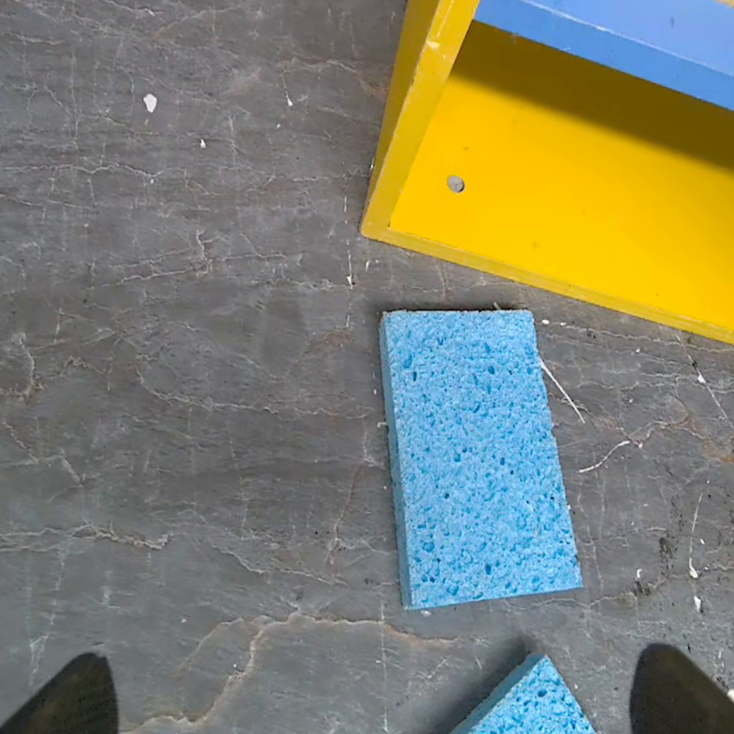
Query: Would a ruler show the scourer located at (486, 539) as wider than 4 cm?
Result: yes
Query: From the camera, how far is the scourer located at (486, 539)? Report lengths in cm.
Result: about 26.2 cm
